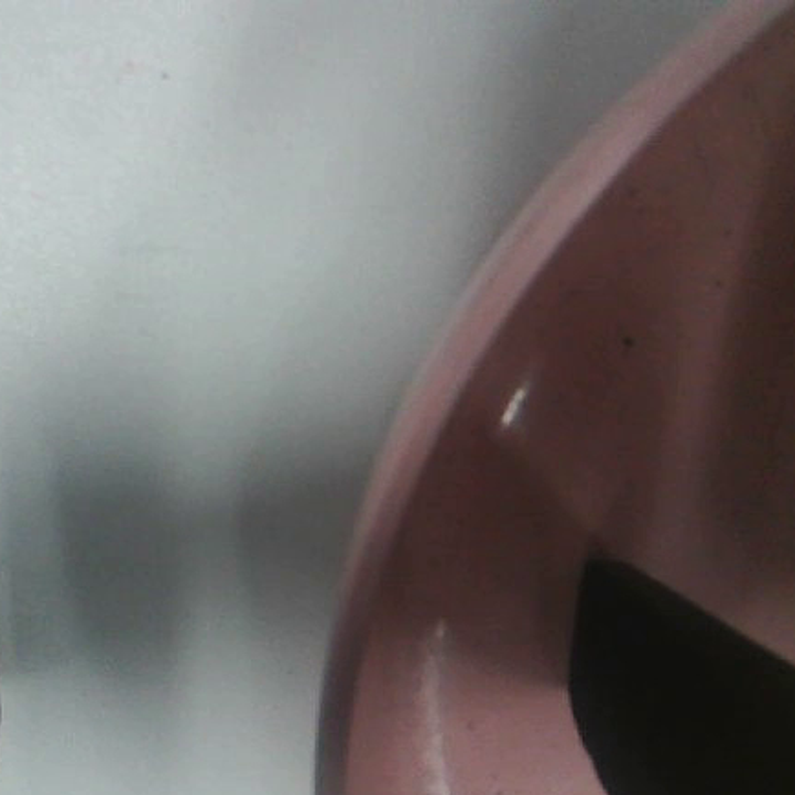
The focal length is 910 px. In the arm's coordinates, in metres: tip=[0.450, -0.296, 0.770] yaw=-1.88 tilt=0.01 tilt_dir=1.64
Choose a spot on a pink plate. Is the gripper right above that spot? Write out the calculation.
Pink plate: pixel (414, 532)
Going straight down, the gripper lands at: (300, 665)
Gap right in the picture ≈ 0.013 m
Gap up in the picture ≈ 0.022 m
Picture right, in the arm's axes = (cos(yaw), sin(yaw)) = (cos(-1.88), sin(-1.88)) = (-0.304, -0.953)
Picture up, in the arm's axes = (-sin(yaw), cos(yaw)) = (0.953, -0.304)
Move = gap right · picture right + gap up · picture up = 0.013 · (-0.304, -0.953) + 0.022 · (0.953, -0.304) = (0.017, -0.019) m
Target = tip + move = (0.450, -0.296) + (0.017, -0.019) = (0.467, -0.315) m
Length of the move = √(0.017² + (-0.019)²) = 0.025 m
Lined up (within 0.02 m)? 0.025 ≥ 0.02, so no
